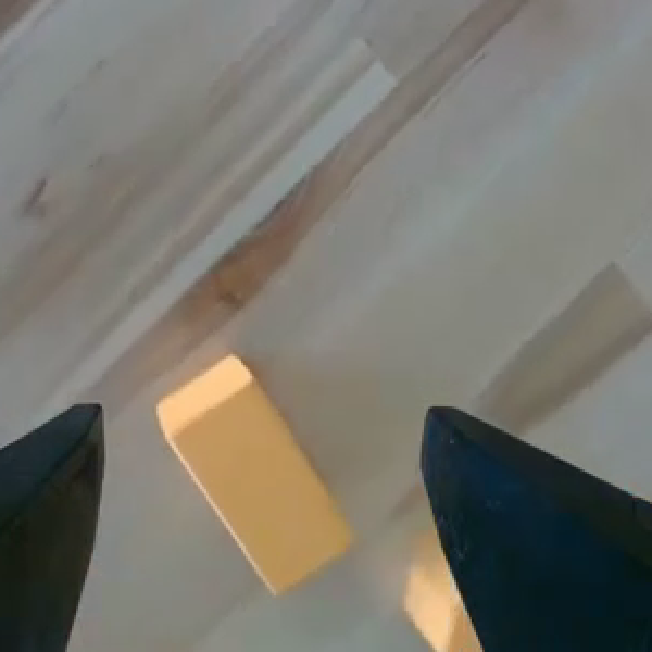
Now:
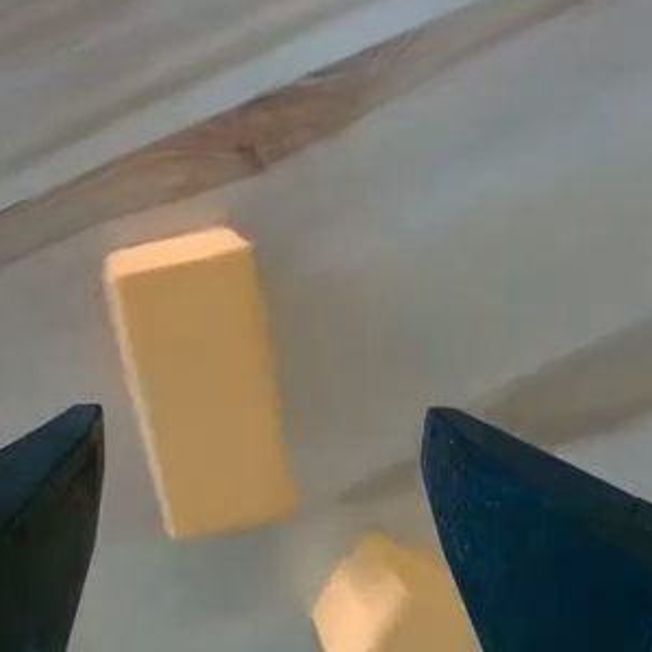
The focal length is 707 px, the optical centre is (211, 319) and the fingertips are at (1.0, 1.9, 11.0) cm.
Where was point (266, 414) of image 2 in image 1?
[308, 486]
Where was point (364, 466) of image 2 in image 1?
[400, 487]
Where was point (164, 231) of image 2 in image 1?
[190, 375]
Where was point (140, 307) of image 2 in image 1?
[192, 438]
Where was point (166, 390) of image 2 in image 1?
[233, 496]
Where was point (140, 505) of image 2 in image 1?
[243, 576]
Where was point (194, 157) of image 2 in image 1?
[192, 317]
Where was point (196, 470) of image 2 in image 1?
[274, 544]
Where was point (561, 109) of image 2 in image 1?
[447, 175]
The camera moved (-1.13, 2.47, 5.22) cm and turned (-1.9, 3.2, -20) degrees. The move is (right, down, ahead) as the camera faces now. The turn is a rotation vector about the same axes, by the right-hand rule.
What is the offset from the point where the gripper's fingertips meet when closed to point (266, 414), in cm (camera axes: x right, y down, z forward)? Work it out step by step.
In image 1: (308, 486)
Lens distortion: small
With the camera's turn undone = (308, 486) rotated by (1.9, -3.2, 20) degrees = (210, 477)
Shift in y = 477 - 414 = 63 px
Pixels from centre = 477 - 319 = 158 px
Depth = (focal length · move down - pixels from centre · move ahead) / shift = (707 · 2.47 - 158 · 5.22) / 63 = (1746.29 - 824.76) / 63 = 921.53 / 63 = 14.6 cm
Right of the camera = (x - centre x) · depth / focal length = (266 - 211) · 14.6 / 707 = 1.1 cm
Down from the camera = (y - centre y) · depth / focal length = (414 - 319) · 14.6 / 707 = 2.0 cm
Offset = (right, down, depth) - fingertips = (1.1, 2.0, 14.6) - (1.0, 1.9, 11.0) = (0.1, 0.1, 3.6) cm
Between the fingers? no
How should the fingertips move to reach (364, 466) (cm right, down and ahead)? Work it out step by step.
In image 1: (400, 487)
Lens distortion: small
With the camera's turn undone = (400, 487) rotated by (1.9, -3.2, 20) degrees = (295, 508)
Shift in x = 295 - 364 = -69 px
Pixels from centre = 295 - 211 = 84 px
Depth = (focal length · move right - pixels from centre · move ahead) / shift = (707 · (-1.13) - 84 · 5.22) / (-69) = (-798.91 - 438.48) / (-69) = -1237.39 / (-69) = 17.9 cm
Right of the camera = (x - centre x) · depth / focal length = (364 - 211) · 17.9 / 707 = 3.9 cm
Down from the camera = (y - centre y) · depth / focal length = (466 - 319) · 17.9 / 707 = 3.7 cm
Offset = (right, down, depth) - fingertips = (3.9, 3.7, 17.9) - (1.0, 1.9, 11.0) = (2.9, 1.8, 6.9) cm
Between the fingers? no
